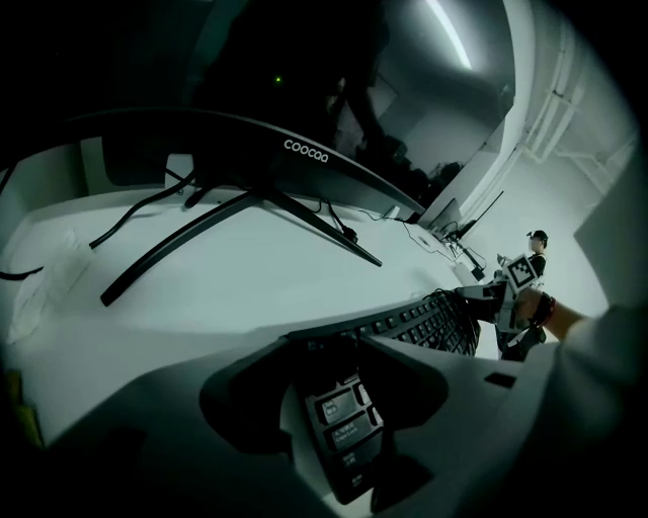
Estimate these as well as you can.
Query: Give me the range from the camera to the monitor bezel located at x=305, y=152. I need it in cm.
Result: In this image, the depth of the monitor bezel located at x=305, y=152 is roughly 11.0 cm.
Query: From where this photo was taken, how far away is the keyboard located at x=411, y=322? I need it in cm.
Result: From the lens, the keyboard located at x=411, y=322 is about 13.8 cm away.
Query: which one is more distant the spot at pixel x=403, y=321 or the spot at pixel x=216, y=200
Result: Of the spot at pixel x=403, y=321 and the spot at pixel x=216, y=200, the one sitting further away is the spot at pixel x=216, y=200.
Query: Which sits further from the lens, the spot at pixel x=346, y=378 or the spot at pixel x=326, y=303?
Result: For the spot at pixel x=326, y=303 versus the spot at pixel x=346, y=378, the deeper object is the spot at pixel x=326, y=303.
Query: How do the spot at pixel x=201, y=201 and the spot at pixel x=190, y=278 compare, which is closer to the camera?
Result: Checking the spot at pixel x=201, y=201 against the spot at pixel x=190, y=278, the one with less depth is the spot at pixel x=190, y=278.
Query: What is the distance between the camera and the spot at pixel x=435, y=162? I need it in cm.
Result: The range from the camera to the spot at pixel x=435, y=162 is 17.8 cm.
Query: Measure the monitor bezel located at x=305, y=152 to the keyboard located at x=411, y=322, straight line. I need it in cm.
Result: Measured point to point, the monitor bezel located at x=305, y=152 and the keyboard located at x=411, y=322 are 18.7 cm apart.
